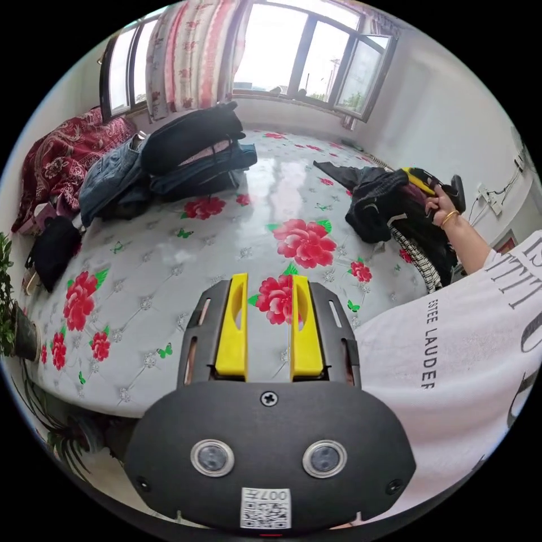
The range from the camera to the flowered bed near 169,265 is 37.3 cm.
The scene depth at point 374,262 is 48.3 cm.
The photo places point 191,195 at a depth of 53.2 cm.
